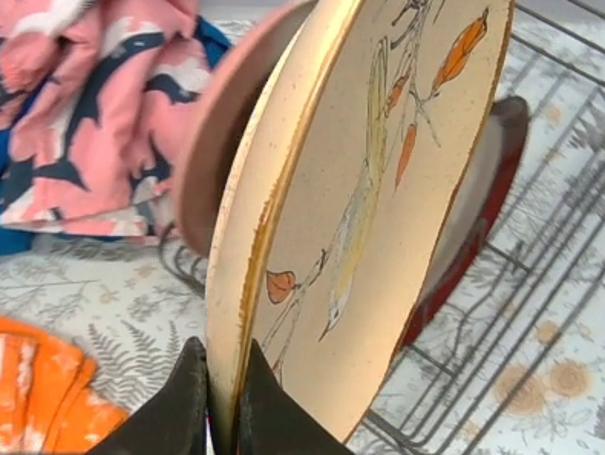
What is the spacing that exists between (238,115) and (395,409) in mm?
271

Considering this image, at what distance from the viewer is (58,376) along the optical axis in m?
0.466

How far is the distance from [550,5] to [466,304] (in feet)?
1.006

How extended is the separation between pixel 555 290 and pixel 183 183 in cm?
33.5

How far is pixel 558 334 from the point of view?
515mm

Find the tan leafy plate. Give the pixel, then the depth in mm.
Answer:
(369, 189), 195 mm

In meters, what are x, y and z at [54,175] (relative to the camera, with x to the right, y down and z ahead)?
(-0.204, -0.043, 0.480)

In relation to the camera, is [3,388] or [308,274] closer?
[308,274]

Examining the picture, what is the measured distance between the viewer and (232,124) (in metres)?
0.372

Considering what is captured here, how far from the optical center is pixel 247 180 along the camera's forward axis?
105mm

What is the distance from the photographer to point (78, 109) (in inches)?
19.66

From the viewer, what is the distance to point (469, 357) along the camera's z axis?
0.499m

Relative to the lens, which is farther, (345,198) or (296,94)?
(345,198)

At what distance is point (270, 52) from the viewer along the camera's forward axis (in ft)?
1.206

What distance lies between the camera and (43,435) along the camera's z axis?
0.445m

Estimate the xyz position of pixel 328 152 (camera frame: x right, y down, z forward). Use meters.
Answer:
(0.006, -0.019, 0.158)

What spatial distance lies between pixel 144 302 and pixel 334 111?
404 mm

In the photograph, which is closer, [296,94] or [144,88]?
[296,94]
